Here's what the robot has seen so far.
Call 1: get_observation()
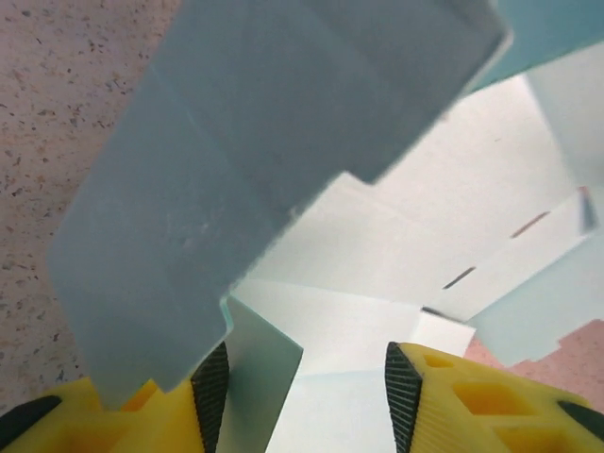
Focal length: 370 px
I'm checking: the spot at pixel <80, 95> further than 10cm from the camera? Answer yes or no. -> yes
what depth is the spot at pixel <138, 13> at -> roughly 20cm
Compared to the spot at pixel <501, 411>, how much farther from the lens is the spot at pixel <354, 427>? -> roughly 12cm
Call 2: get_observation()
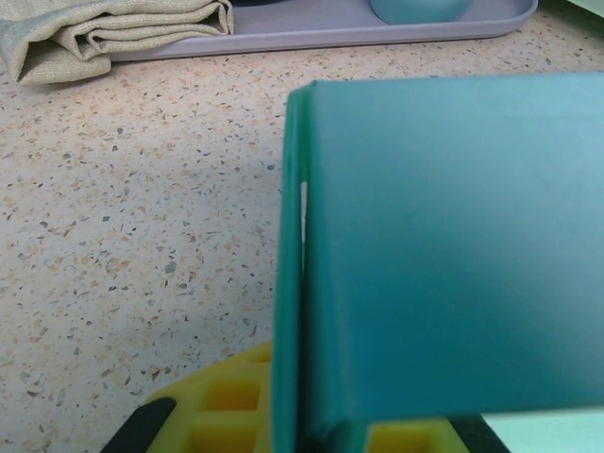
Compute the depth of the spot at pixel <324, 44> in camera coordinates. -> roughly 21cm
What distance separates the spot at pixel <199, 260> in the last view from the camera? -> roughly 14cm
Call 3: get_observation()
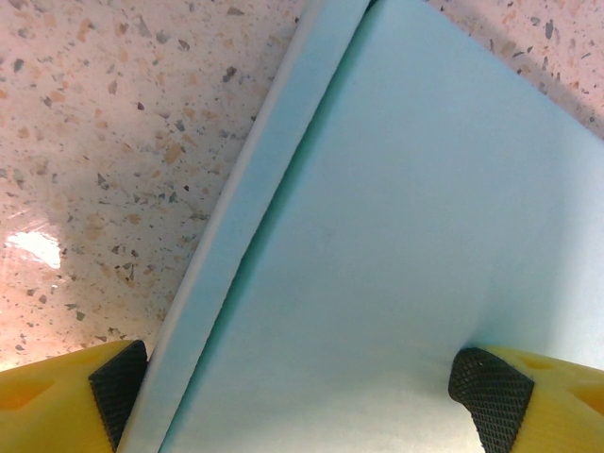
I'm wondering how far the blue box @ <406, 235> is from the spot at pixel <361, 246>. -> roughly 1cm
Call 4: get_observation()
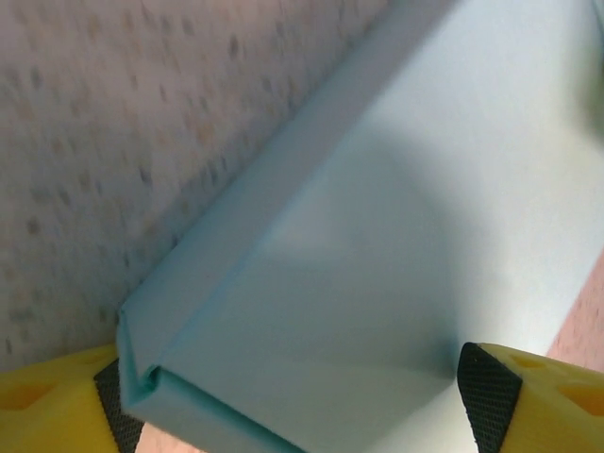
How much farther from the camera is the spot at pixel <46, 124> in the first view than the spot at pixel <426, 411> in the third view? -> 6cm
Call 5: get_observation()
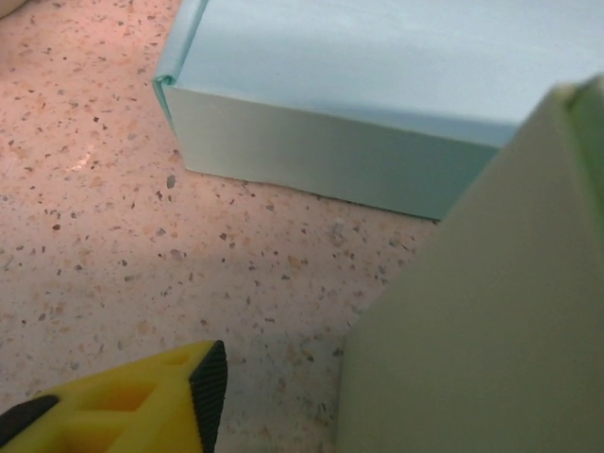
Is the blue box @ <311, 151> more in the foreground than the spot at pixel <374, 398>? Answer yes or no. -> no
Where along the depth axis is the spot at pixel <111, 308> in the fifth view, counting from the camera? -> roughly 12cm
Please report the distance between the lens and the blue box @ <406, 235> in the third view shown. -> roughly 9cm
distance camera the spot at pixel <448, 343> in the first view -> roughly 23cm
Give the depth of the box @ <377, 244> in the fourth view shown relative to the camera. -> roughly 8cm
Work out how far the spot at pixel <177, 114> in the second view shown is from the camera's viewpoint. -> roughly 19cm
